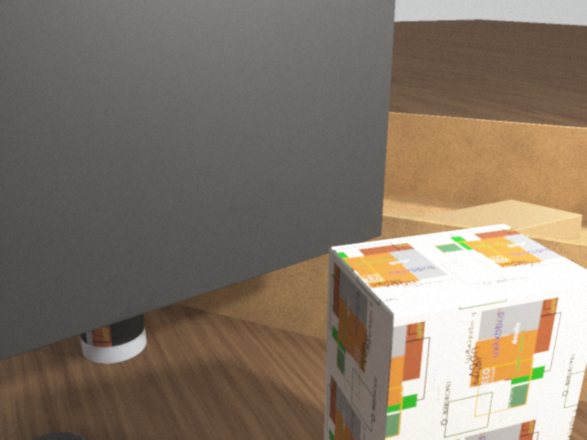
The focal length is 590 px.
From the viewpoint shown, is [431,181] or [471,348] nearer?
[471,348]

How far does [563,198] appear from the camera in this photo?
2.514 feet

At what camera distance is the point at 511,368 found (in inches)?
9.35

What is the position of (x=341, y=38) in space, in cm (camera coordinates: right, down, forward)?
(2.7, -10.0, 32.7)

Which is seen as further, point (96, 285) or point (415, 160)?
point (415, 160)

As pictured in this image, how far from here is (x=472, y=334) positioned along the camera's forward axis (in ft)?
0.736

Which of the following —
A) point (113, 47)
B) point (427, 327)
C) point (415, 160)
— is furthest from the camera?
point (415, 160)

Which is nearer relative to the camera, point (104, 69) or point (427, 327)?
point (427, 327)

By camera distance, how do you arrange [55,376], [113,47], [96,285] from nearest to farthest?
1. [113,47]
2. [96,285]
3. [55,376]

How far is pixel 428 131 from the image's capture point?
80.8 centimetres

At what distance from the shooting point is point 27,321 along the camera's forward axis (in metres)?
0.264

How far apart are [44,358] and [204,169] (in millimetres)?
276

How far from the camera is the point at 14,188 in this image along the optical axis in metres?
0.245

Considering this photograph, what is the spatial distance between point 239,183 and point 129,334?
0.719 ft

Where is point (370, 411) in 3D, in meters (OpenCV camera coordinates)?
(0.031, 0.078, 0.241)

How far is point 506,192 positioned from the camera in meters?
0.793

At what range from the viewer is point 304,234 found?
35.3 centimetres

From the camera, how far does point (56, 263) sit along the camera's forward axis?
26.5 cm

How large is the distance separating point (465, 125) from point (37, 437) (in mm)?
624

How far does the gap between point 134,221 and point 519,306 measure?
17.5 cm

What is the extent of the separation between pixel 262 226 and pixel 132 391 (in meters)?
0.193

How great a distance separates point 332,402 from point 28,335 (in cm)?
14.4

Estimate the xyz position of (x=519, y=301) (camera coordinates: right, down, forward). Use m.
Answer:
(0.086, 0.031, 0.226)
